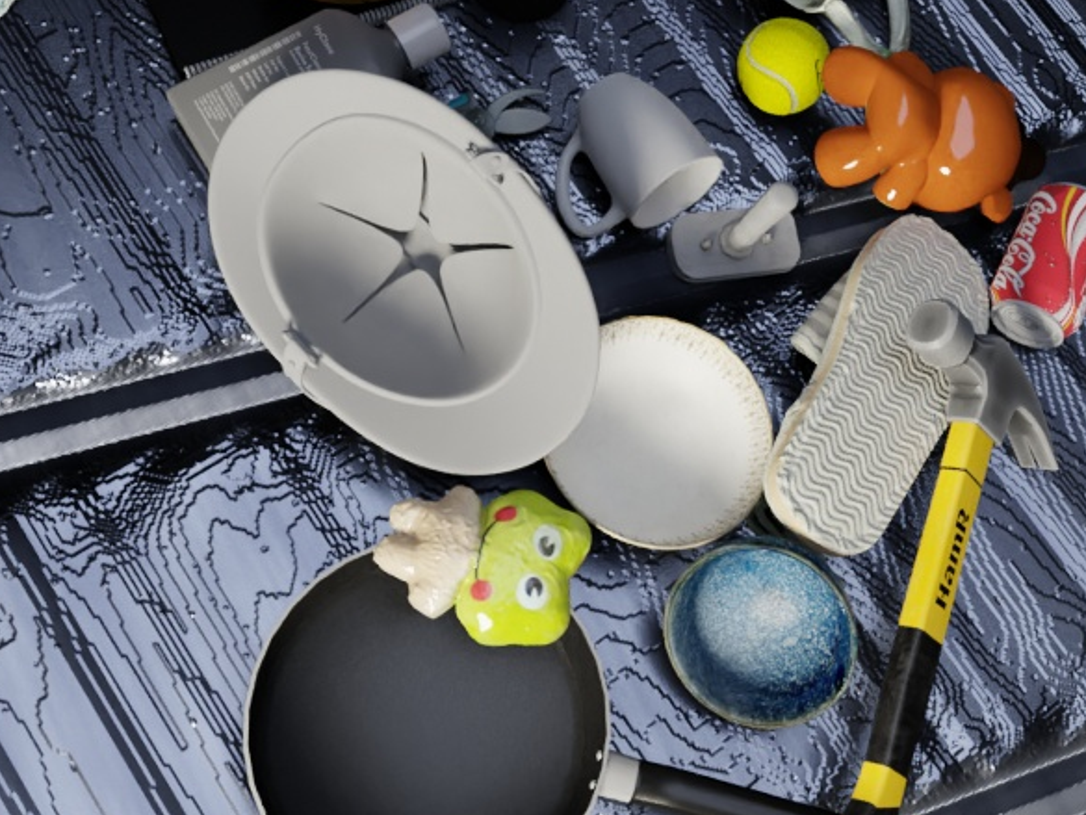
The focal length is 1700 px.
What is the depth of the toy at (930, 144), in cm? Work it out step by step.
Endpoints: (820, 136), (1021, 159)
True size ~ 13.9 cm
Size in the image = sqrt((1021 - 820)**2 + (159 - 136)**2) = 202 px
Distance = focal length * true size / size in the image = 1700 * 13.9 / 202 = 117.0 cm
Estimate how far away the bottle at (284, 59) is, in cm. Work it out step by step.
Endpoints: (180, 126), (434, 12)
True size ~ 17.8 cm
Size in the image = sqrt((434 - 180)**2 + (126 - 12)**2) = 278 px
Distance = focal length * true size / size in the image = 1700 * 17.8 / 278 = 108.8 cm
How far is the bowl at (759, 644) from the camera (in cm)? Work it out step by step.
Endpoints: (662, 633), (857, 633)
True size ~ 11.6 cm
Size in the image = 857 - 662 = 195 px
Distance = focal length * true size / size in the image = 1700 * 11.6 / 195 = 101.1 cm
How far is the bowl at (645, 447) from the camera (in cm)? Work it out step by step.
Endpoints: (658, 316), (658, 552)
True size ~ 14.5 cm
Size in the image = 552 - 316 = 236 px
Distance = focal length * true size / size in the image = 1700 * 14.5 / 236 = 104.4 cm
